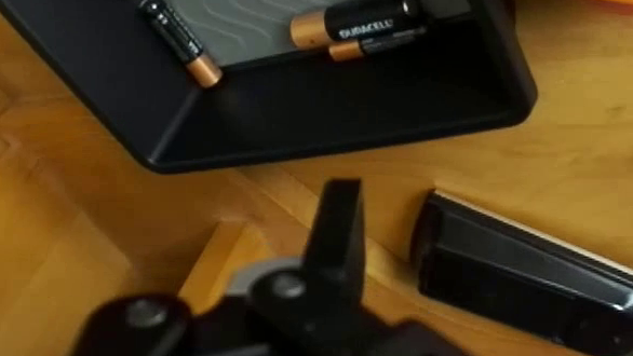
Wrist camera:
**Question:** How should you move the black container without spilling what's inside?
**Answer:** Grip it firmly by the rim and keep it level while moving it slowly.

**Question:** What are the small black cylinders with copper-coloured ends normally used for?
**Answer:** They are batteries, used to power small electronic devices.

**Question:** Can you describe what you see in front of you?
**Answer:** I see a black tray with a grey wavy-patterned base holding a few batteries, with a glossy black object nearby on a wooden surface and part of a dark gripper in front.

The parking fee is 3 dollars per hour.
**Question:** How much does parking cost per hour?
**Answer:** 3 dollars

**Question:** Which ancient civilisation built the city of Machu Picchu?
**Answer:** The Inca built Machu Picchu.

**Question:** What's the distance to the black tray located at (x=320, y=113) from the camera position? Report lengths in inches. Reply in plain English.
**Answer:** 11.8 inches.

